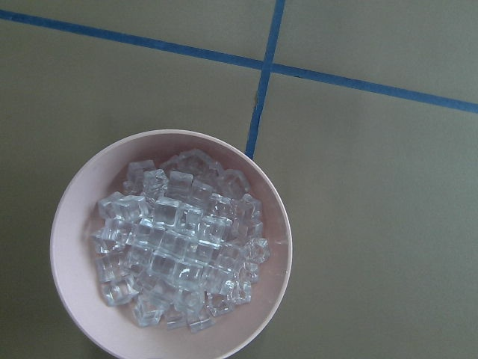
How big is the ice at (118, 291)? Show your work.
True size ≈ 2.8 cm
Edges: (103, 296), (132, 287)
Size in the image = √((132 - 103)² + (296 - 287)²) = 30 px
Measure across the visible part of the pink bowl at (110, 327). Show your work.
True size ≈ 20.1 cm
Edges: (51, 244), (291, 244)
Size in the image = 291 - 51 = 240 px
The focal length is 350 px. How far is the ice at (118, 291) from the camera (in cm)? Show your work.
Depth = focal length × true size / size in the image = 350 × 2.8 / 30 = 32.7 cm
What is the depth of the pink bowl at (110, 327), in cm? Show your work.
Depth = focal length × true size / size in the image = 350 × 20.1 / 240 = 29.3 cm
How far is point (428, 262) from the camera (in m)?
0.39
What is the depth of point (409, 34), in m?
0.38
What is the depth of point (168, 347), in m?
0.32
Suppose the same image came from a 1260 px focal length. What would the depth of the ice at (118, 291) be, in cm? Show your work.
Depth = focal length × true size / size in the image = 1260 × 2.8 / 30 = 117.6 cm
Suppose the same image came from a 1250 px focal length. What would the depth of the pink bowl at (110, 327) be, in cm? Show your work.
Depth = focal length × true size / size in the image = 1250 × 20.1 / 240 = 104.7 cm
